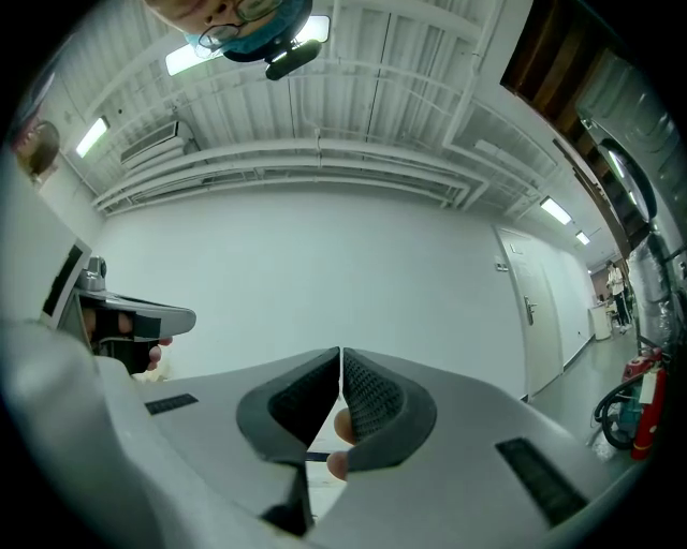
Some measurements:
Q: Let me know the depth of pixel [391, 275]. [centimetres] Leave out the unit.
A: 122
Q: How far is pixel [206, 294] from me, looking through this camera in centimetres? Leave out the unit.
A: 103
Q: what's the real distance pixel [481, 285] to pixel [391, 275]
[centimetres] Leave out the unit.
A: 93
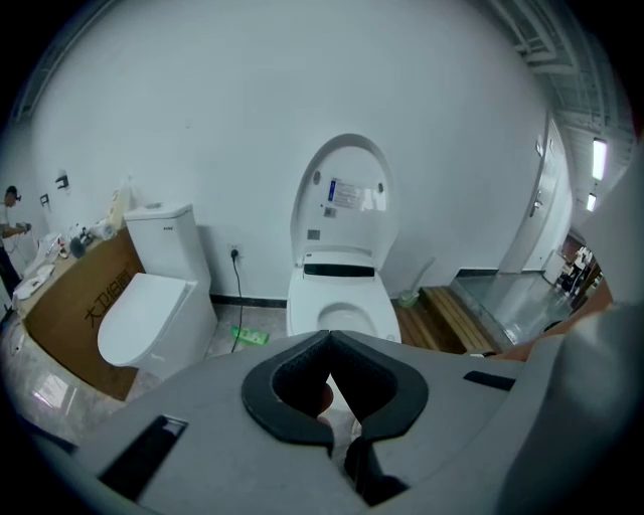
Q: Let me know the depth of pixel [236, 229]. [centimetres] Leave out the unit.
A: 68
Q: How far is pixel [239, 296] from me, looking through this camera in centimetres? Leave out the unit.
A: 88
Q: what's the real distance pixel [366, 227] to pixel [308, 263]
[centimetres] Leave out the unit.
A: 28
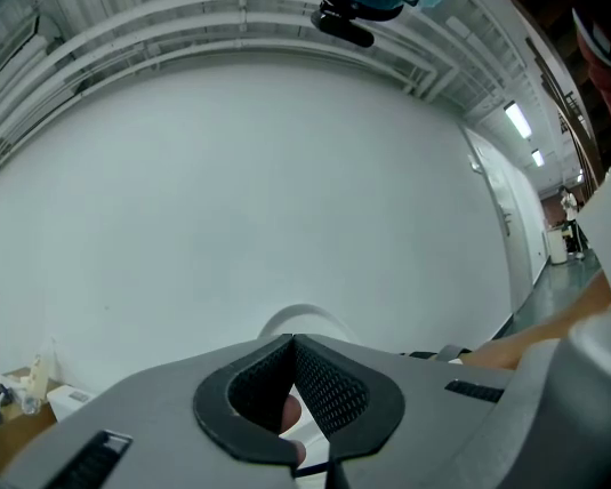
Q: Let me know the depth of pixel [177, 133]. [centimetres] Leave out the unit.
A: 60
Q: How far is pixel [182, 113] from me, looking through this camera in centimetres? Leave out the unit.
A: 62
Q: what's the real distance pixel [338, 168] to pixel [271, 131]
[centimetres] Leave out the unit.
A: 35
